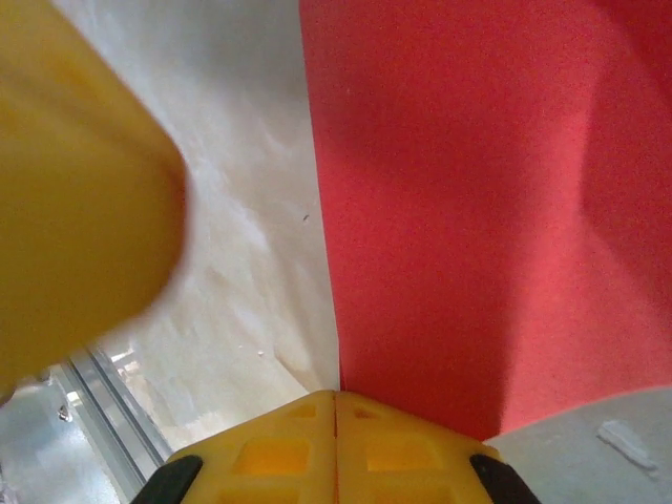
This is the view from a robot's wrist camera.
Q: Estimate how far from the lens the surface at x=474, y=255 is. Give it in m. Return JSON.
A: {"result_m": 0.066}
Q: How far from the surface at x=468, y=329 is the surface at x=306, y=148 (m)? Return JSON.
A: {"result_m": 0.048}
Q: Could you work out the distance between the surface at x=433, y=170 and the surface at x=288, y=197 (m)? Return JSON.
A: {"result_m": 0.036}
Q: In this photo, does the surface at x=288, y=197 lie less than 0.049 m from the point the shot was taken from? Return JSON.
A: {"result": false}
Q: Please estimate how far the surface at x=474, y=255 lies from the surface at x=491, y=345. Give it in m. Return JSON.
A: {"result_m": 0.015}
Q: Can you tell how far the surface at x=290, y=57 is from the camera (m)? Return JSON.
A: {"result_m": 0.084}
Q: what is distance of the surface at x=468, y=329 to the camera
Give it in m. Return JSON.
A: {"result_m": 0.069}
